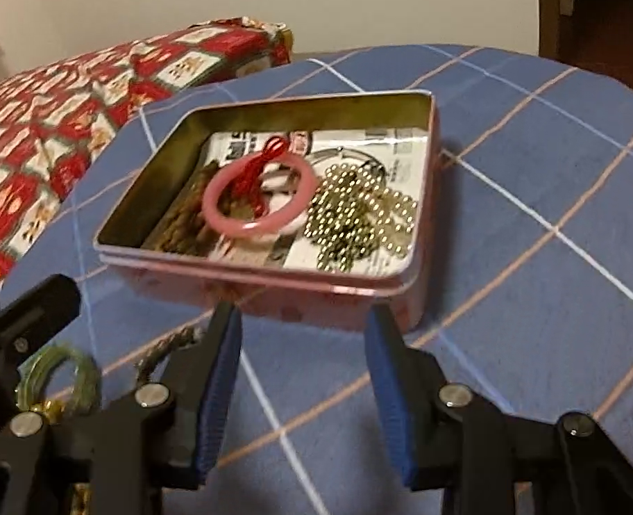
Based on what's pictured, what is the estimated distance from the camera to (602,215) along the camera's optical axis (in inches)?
8.29

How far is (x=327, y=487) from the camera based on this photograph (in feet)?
0.559

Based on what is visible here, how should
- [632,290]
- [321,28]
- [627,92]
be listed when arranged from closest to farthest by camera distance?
[632,290], [627,92], [321,28]

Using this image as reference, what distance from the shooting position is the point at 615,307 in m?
0.179

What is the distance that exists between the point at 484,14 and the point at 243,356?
136.7 cm

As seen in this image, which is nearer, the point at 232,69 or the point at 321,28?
the point at 232,69

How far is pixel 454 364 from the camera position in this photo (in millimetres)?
191

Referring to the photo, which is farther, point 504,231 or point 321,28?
point 321,28

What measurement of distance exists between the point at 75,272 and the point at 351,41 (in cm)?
140.0

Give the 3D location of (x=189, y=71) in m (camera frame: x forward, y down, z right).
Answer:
(0.502, -0.242, -0.167)

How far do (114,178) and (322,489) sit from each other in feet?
1.041

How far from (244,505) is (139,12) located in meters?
1.985

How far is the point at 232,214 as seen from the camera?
0.286 metres

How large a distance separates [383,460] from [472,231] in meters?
0.136

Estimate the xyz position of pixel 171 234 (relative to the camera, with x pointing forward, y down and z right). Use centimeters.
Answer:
(29.1, -1.5, -10.3)

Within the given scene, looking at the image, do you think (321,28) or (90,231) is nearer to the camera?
(90,231)

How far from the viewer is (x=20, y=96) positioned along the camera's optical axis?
0.745m

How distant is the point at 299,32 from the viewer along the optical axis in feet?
4.698

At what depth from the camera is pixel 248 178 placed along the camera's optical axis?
0.938ft

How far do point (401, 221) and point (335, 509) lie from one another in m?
0.157

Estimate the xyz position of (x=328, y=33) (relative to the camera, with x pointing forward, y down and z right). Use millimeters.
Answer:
(1396, -811, 52)

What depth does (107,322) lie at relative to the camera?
26.1 centimetres

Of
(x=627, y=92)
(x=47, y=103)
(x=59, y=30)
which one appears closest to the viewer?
(x=627, y=92)
